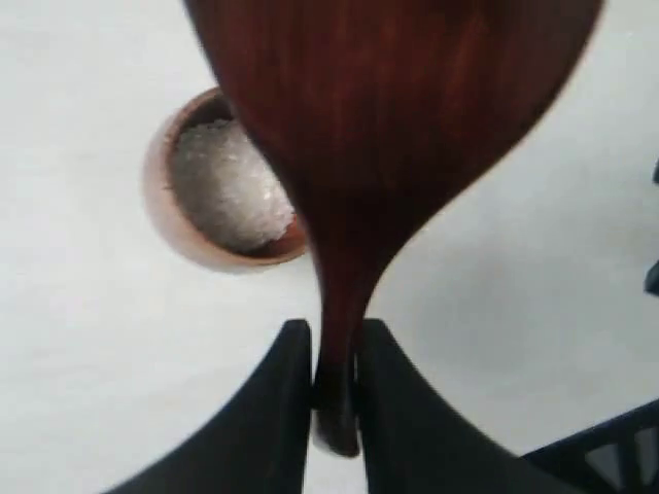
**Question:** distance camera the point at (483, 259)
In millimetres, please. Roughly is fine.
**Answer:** 315 millimeters.

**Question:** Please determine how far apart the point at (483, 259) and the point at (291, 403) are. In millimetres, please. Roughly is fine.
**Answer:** 255 millimeters.

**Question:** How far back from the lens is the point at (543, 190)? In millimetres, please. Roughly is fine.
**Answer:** 337 millimeters.

